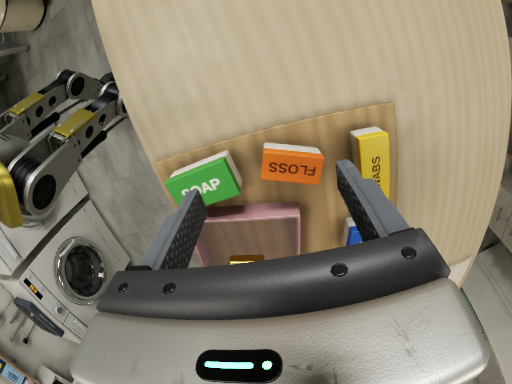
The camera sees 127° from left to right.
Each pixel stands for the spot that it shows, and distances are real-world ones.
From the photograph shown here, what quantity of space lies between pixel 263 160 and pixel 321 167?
0.215 ft

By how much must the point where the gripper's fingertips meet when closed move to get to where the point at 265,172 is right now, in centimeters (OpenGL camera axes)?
(0.3, 1.9, -10.5)

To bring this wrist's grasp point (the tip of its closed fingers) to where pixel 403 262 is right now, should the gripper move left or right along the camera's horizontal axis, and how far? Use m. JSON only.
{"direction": "right", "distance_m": 0.031}

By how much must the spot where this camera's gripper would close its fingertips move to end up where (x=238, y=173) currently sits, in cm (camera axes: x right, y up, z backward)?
(-3.0, 2.1, -14.2)

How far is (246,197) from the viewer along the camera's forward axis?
1.043ft

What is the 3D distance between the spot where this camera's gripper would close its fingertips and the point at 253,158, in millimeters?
142

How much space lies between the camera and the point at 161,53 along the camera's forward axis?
0.757 feet

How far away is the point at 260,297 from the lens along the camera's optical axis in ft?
0.180

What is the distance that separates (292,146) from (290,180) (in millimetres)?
42

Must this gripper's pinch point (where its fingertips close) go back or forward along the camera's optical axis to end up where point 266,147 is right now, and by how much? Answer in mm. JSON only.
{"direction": "forward", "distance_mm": 106}

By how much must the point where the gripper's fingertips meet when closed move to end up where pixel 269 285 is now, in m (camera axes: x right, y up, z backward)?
(-0.004, -0.027, 0.095)

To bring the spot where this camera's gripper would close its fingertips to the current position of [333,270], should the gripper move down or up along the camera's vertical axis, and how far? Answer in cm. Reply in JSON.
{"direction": "down", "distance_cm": 2.3}

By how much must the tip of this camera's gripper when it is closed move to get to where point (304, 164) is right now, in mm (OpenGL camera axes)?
(46, 28, -97)

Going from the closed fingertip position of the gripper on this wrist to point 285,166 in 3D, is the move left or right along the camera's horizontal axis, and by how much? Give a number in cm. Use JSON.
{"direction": "right", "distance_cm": 2.5}

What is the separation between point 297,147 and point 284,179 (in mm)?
43

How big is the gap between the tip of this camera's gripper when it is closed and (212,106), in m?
0.163

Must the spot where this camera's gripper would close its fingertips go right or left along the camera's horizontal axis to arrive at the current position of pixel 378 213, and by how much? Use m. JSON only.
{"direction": "right", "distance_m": 0.043}

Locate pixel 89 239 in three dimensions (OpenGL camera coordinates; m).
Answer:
(-1.159, -0.331, -1.294)

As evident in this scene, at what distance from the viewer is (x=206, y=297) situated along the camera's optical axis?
0.192 feet

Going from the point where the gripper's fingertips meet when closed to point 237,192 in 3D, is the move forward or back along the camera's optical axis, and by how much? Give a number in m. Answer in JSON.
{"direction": "forward", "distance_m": 0.120}
